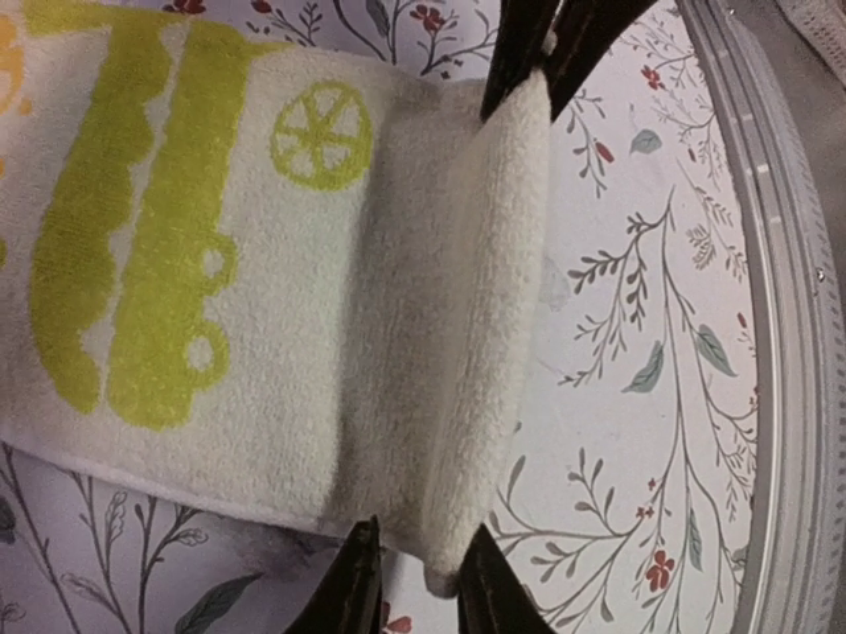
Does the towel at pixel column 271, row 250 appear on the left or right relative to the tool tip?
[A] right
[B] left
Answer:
[B] left
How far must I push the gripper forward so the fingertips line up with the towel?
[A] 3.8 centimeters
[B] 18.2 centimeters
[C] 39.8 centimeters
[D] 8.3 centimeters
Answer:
[A] 3.8 centimeters
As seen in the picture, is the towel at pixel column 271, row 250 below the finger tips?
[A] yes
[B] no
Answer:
[B] no
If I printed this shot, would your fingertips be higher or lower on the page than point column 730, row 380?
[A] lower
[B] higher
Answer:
[A] lower
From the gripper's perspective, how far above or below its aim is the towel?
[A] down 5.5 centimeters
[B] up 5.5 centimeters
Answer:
[B] up 5.5 centimeters
